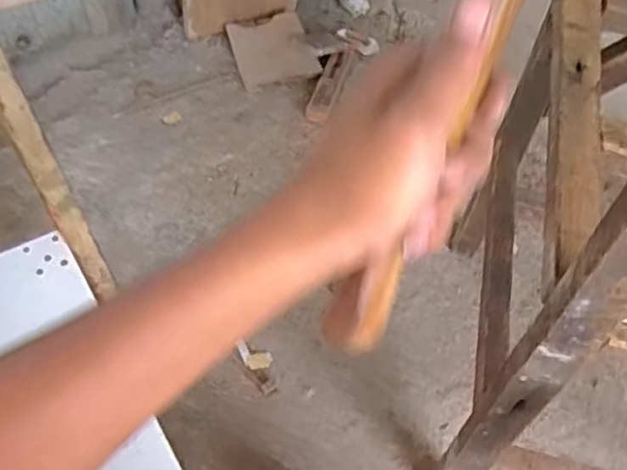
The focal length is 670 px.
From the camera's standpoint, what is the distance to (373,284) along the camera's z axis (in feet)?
0.98

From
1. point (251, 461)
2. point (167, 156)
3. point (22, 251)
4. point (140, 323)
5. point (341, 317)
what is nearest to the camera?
point (140, 323)

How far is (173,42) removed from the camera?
0.96m

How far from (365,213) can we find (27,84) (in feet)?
2.48

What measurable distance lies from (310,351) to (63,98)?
0.47 m

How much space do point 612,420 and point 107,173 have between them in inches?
25.61

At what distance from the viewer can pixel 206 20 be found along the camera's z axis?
0.95m

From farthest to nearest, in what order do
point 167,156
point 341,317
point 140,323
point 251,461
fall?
point 167,156, point 251,461, point 341,317, point 140,323

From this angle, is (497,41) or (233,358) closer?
(497,41)

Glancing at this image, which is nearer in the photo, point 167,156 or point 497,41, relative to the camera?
point 497,41

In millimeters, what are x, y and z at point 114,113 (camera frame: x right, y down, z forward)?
(-264, -161, 890)

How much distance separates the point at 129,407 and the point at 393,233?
0.402ft

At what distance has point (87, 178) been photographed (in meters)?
0.82

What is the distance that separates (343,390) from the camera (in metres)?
0.70

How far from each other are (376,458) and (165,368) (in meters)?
0.46

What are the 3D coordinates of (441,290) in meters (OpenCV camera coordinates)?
(0.149, 0.064, 0.779)

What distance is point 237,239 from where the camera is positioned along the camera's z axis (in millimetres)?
263

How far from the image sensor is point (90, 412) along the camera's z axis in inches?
9.96

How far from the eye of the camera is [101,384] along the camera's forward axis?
0.819ft

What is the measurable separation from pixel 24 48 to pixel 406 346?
63.7 cm

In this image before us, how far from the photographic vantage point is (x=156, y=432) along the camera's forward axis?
445mm

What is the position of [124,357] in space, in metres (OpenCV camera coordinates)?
(-0.070, 0.046, 0.250)

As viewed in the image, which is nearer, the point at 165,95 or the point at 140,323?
the point at 140,323
